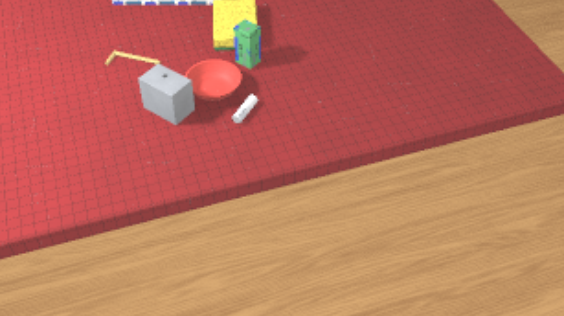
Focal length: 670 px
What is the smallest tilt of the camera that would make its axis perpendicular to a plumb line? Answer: 48 deg
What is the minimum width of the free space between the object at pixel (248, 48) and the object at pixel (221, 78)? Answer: 29 mm
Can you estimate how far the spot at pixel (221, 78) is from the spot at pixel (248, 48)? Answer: 61 mm
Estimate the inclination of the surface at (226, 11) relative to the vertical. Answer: 90 deg
